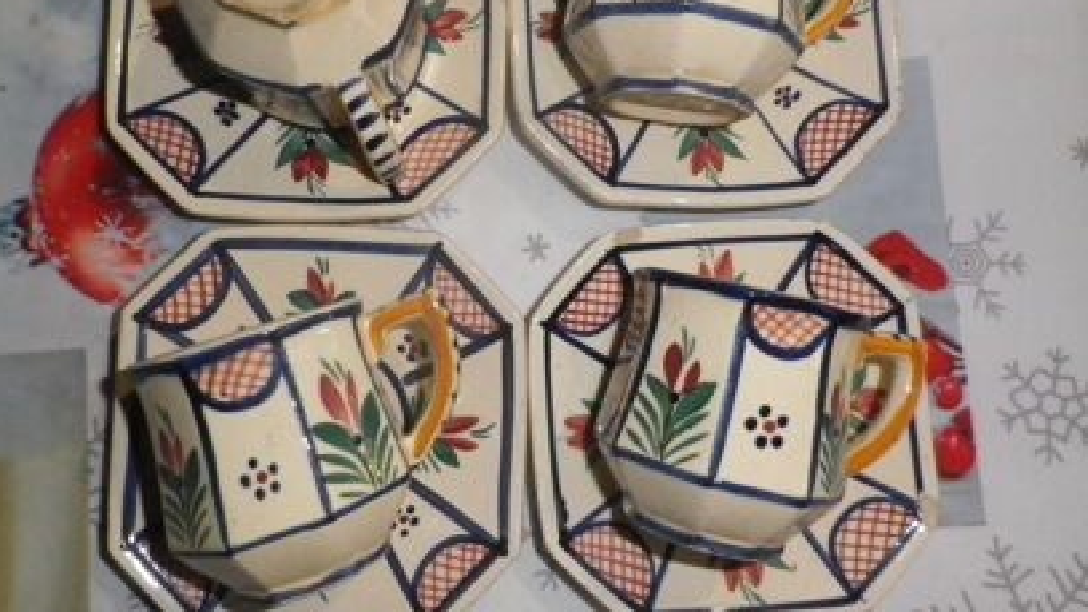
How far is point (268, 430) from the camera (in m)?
0.253
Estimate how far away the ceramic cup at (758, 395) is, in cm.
29.5
